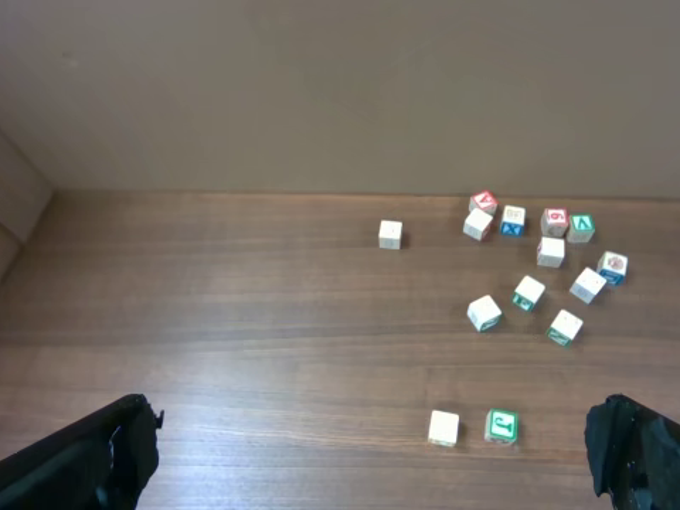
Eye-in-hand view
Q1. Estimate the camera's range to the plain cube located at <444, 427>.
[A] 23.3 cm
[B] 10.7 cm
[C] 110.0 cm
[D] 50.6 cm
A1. [D] 50.6 cm

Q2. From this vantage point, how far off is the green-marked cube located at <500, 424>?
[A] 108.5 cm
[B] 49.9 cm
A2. [B] 49.9 cm

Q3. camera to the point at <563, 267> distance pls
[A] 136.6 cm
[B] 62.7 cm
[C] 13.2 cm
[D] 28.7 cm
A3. [B] 62.7 cm

